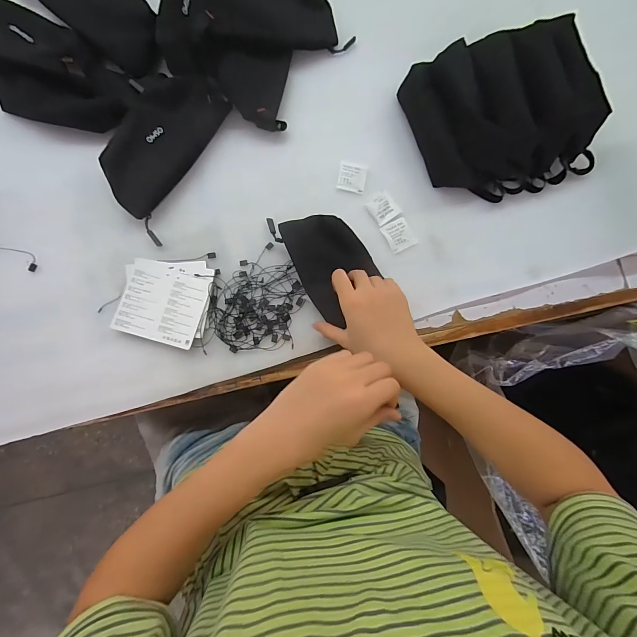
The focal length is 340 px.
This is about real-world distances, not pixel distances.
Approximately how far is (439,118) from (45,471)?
1.46 metres

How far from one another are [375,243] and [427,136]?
0.17 metres

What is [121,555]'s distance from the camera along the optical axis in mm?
270

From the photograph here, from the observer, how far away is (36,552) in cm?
112.1

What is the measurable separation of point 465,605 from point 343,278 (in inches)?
11.45

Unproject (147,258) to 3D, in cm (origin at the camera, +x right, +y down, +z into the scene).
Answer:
(-21.9, -7.7, 43.2)

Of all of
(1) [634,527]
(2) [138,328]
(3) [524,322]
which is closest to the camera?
(1) [634,527]

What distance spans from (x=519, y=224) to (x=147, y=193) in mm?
517

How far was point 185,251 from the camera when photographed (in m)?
0.44

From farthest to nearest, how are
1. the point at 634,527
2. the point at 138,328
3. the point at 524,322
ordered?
the point at 524,322, the point at 138,328, the point at 634,527

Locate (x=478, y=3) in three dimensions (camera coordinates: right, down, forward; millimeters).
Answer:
(256, -504, 538)

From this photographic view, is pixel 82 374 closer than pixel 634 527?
No

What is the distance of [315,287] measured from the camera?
429 millimetres

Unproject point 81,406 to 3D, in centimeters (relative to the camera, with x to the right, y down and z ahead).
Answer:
(-29.1, 10.7, 41.3)

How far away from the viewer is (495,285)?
483mm

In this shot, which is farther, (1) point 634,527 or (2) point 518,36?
(2) point 518,36

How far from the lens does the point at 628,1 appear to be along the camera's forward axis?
52.6 cm

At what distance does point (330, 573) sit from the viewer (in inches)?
9.56

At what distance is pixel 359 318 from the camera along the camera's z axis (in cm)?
36.0

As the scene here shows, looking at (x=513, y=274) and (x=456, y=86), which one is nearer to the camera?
(x=456, y=86)

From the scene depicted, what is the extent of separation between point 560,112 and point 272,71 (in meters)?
0.39

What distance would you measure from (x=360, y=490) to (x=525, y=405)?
1134mm

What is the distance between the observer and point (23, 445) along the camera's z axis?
3.555ft
